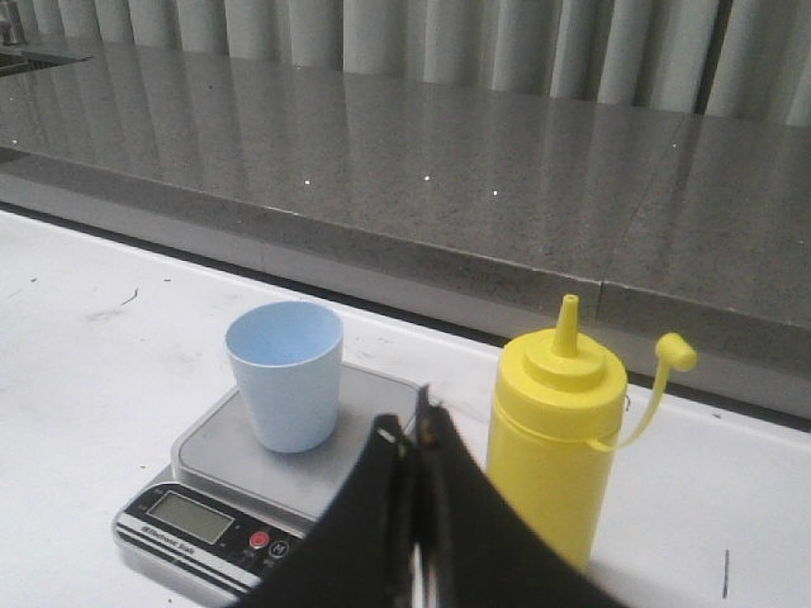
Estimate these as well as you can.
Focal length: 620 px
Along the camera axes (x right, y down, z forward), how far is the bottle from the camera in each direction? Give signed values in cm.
[7.4, 4.4, 28.9]
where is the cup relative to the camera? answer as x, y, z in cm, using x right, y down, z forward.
[-8.0, 3.8, 42.8]
